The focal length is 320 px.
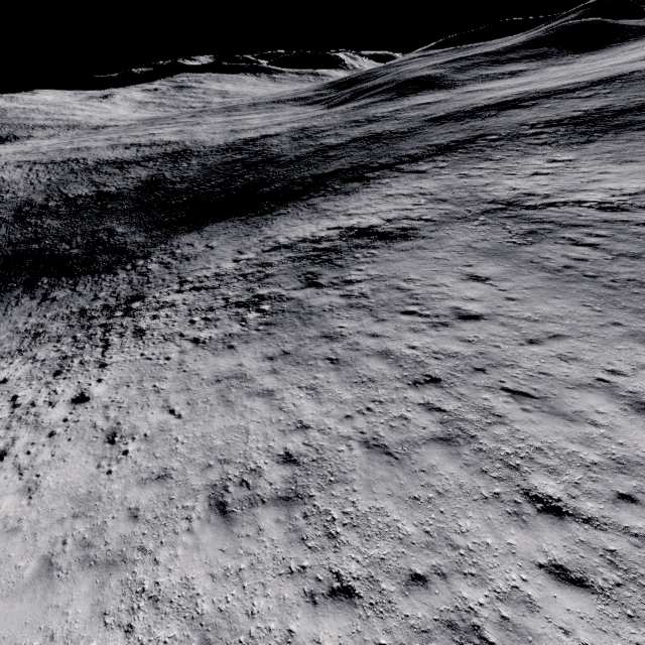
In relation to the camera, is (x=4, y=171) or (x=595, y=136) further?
(x=4, y=171)

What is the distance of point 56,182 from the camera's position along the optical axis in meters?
64.9

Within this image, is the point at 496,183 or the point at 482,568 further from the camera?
the point at 496,183

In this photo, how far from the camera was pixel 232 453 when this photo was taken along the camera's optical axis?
930cm

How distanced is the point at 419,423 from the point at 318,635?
4.83 metres

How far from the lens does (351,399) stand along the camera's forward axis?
9.92 metres

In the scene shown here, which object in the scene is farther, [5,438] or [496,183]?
[496,183]

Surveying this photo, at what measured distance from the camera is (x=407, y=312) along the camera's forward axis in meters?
13.3

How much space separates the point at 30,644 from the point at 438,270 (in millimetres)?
17041

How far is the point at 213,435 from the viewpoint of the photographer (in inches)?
399

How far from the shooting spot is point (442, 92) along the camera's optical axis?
229 feet

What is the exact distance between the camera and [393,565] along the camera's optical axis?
19.5 ft

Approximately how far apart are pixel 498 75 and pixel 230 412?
10021 centimetres

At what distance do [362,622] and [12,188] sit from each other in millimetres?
90661

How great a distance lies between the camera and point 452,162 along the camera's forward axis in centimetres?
3078

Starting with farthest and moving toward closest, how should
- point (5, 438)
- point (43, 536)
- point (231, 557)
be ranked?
point (5, 438)
point (43, 536)
point (231, 557)

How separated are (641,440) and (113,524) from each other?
12.4 meters

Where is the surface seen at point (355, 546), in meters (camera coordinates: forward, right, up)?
(6.38, 0.65, -4.44)

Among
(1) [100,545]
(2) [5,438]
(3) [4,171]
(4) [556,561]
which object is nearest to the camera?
(4) [556,561]

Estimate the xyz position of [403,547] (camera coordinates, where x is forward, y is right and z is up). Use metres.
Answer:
(6.16, 1.55, -4.31)

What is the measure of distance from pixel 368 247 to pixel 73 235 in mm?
47931

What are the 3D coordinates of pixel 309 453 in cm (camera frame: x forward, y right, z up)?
(862, -34, -349)

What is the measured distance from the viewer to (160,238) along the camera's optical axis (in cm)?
4075
